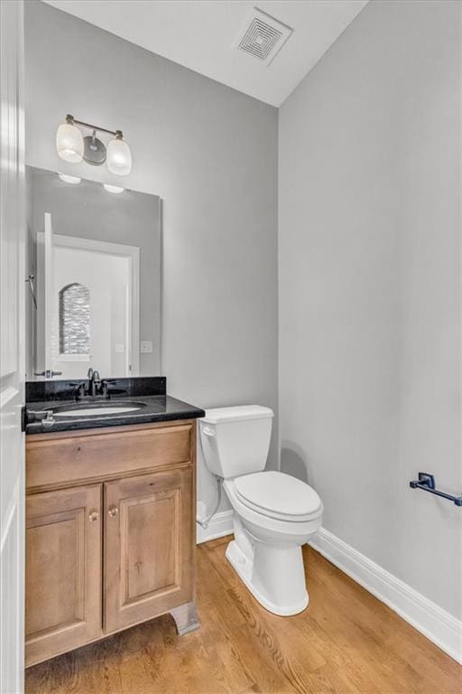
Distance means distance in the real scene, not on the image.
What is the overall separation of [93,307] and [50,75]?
1096mm

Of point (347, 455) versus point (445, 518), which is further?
point (347, 455)

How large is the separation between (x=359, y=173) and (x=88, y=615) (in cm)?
215

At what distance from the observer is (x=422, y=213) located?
4.71 feet

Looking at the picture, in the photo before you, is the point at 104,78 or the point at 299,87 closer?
the point at 104,78

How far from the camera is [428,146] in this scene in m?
1.41

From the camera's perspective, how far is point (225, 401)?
2.11m

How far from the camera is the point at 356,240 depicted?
1740mm

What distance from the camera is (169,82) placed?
195 cm

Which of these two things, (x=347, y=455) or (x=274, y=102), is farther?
(x=274, y=102)

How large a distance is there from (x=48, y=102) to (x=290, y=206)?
4.50 ft

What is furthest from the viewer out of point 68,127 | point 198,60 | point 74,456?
point 198,60

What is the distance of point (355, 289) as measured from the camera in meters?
1.75

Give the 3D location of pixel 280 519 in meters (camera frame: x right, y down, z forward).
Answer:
(0.20, 0.70, 1.43)

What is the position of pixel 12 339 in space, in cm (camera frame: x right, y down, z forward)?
(-43, -2, 69)

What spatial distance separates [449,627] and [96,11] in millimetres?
3044

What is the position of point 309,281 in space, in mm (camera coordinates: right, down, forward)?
(460, -381, 2047)

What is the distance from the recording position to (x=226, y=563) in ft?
5.98

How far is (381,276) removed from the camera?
1.61 meters

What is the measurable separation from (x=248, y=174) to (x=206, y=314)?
923mm

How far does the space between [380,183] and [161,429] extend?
1.45m

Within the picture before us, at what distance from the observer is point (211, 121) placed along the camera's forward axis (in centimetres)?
206

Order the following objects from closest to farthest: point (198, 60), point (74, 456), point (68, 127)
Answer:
1. point (74, 456)
2. point (68, 127)
3. point (198, 60)
